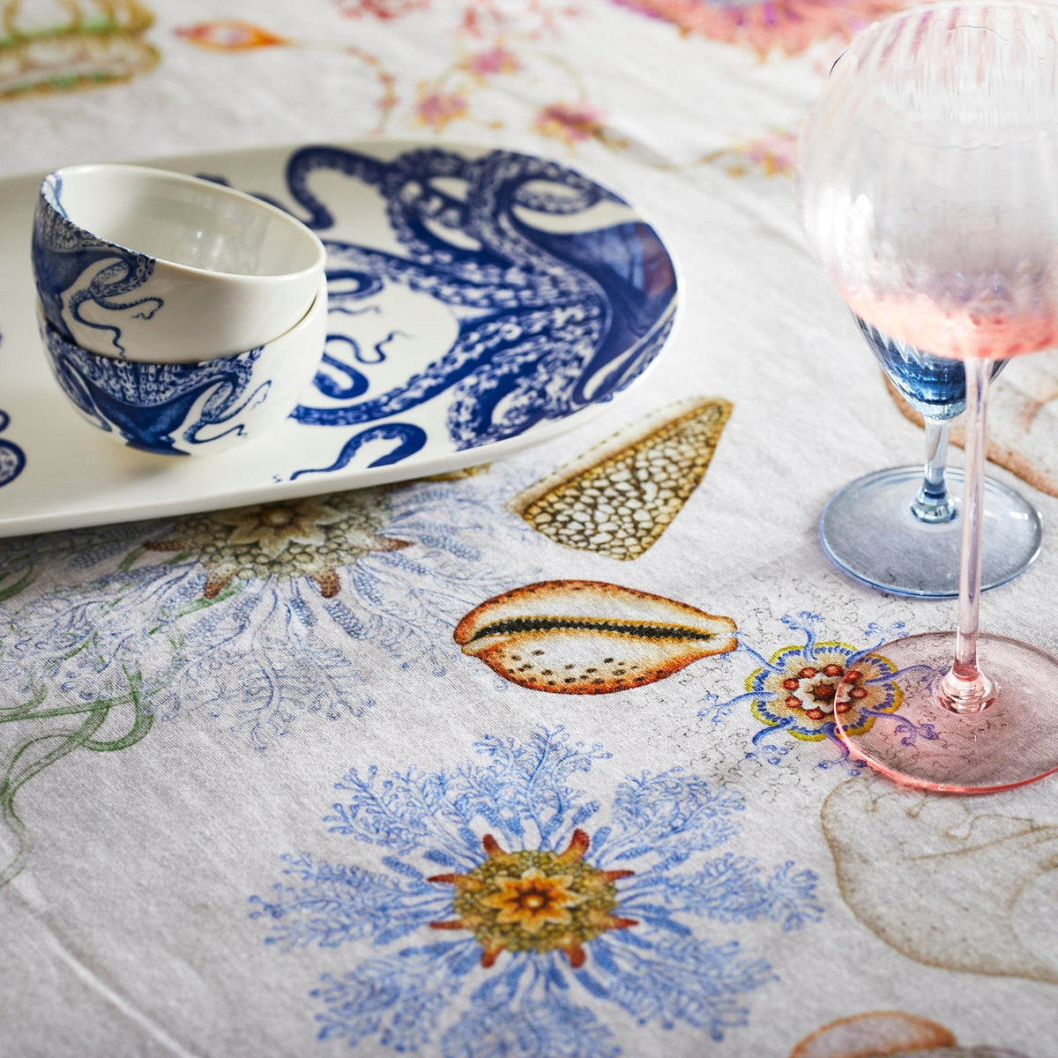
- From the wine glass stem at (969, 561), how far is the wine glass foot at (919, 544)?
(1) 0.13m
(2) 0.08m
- 2
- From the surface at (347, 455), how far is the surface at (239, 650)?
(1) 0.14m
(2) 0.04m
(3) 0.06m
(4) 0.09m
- 4
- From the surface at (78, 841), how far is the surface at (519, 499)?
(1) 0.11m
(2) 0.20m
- 2
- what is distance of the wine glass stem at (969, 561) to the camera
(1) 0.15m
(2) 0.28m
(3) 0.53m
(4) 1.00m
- 3
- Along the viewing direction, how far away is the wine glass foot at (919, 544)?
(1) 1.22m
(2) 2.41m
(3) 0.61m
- 3
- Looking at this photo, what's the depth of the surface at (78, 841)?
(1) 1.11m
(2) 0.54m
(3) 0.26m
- 2
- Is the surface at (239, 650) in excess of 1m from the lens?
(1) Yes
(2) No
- 2
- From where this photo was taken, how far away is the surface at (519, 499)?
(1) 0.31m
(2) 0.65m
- 2
